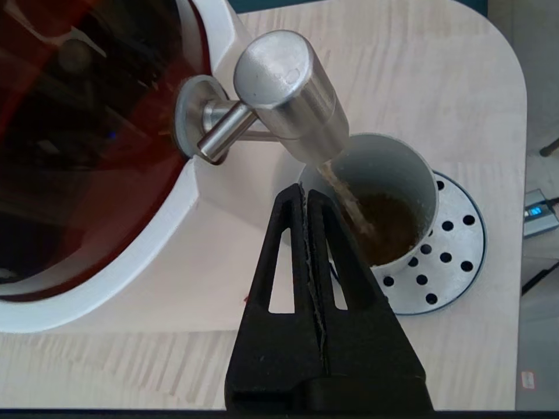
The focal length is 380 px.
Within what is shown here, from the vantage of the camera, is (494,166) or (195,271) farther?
(494,166)

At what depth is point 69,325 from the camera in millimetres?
143

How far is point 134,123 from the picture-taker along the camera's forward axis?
0.133 meters

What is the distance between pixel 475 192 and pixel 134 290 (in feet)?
0.962

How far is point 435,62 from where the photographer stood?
0.371m

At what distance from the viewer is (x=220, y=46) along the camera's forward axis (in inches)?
6.29

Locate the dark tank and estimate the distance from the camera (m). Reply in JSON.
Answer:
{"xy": [10, 128], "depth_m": 0.103}

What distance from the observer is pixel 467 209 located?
11.26 inches

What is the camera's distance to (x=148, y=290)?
0.504 ft

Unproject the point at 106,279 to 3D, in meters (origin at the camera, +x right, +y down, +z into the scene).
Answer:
(-0.066, 0.027, 0.140)

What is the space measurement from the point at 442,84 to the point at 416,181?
196mm

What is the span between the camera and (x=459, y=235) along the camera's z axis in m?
0.282

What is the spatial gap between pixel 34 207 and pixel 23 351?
0.471m

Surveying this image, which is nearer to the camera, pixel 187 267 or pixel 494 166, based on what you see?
pixel 187 267

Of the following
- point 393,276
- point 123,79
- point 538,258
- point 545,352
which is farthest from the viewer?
point 538,258

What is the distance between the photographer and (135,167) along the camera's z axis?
137 millimetres

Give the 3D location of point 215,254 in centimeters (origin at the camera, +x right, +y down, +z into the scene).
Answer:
(-3.0, 2.1, 17.6)

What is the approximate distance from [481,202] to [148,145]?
288 mm
